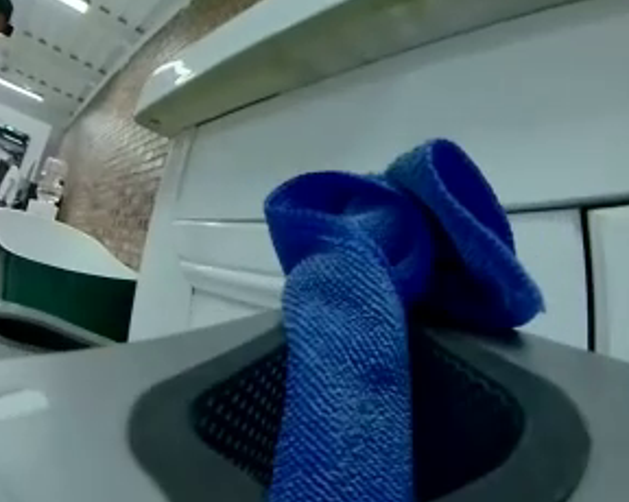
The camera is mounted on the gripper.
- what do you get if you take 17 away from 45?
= 45 minus 17 is 28.
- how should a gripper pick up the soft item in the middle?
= pinch one of the raised folds gently and lift it straight up.
- Let me know how far beyond pixel (394, 36) pixel (84, 243) sits along the viewing direction. (in cm)
= 159.9
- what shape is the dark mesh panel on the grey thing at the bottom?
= it looks like a four-sided shape with rounded corners, partly covered in the middle.
- Compare pixel (250, 53) with pixel (566, 193): which one is closer to the camera?
= pixel (566, 193)
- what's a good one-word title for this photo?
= towel
